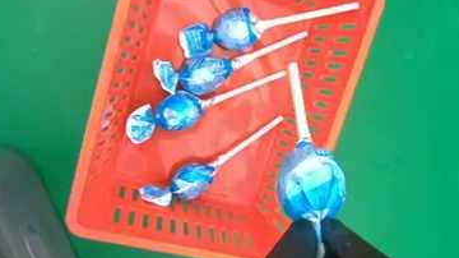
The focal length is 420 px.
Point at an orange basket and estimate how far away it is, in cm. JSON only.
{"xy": [109, 176], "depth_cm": 22.4}
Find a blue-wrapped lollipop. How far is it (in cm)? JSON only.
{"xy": [311, 185], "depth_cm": 10.9}
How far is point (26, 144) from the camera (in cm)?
22.4
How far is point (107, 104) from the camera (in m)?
0.180
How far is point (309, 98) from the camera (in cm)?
23.5
